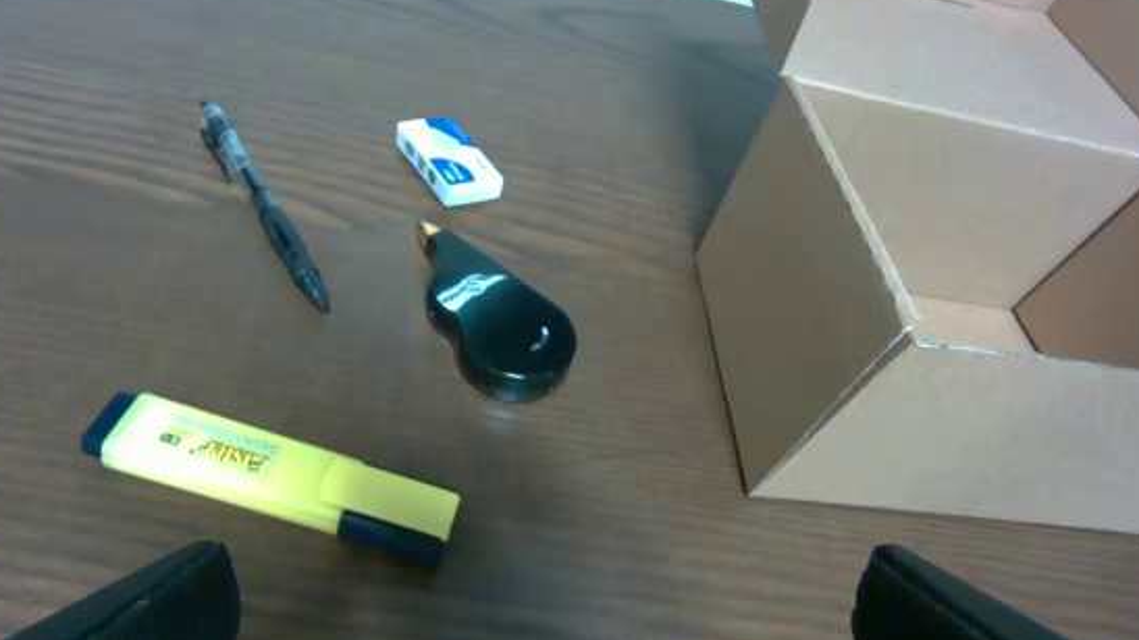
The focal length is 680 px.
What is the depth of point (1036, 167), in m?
0.300
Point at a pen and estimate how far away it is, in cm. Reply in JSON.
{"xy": [219, 136], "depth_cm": 30.6}
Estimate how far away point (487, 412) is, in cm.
25.5
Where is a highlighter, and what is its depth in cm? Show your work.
Location: (159, 439)
Opposite edges: (94, 420), (449, 531)
Apparent size = sqrt((449 - 94)^2 + (531 - 420)^2) = 372 px
Actual size: about 11.5 cm
Distance = focal length * actual size / apparent size = 680 * 11.5 / 372 = 21.0 cm
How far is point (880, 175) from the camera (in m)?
0.310
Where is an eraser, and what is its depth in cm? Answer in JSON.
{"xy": [460, 175], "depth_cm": 31.4}
